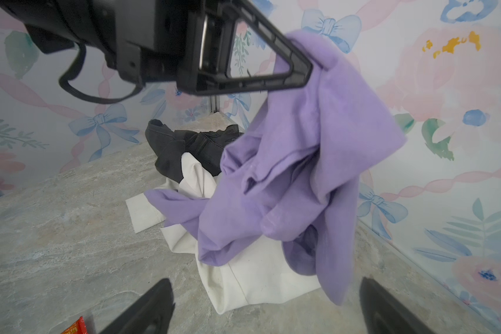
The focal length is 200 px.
1. How far forward of the tool tip is the dark garment at x=169, y=142, along the tool axis in cm? Just the number.
38.4
2. sideways and vertical correction to aim the gripper at the lavender cloth at x=324, y=130 in cm?
right: 3.6, up: 5.6
3. What forward advance puts the fingertips level with the lavender cloth at x=324, y=130 in cm? Just the number.
5.8
4. State the distance between the gripper fingertips and the cream-white cloth at x=230, y=287. (in cm) Just the number.
30.3
5. Should the hand be moved left or right to match up with the dark garment at x=169, y=142?
left
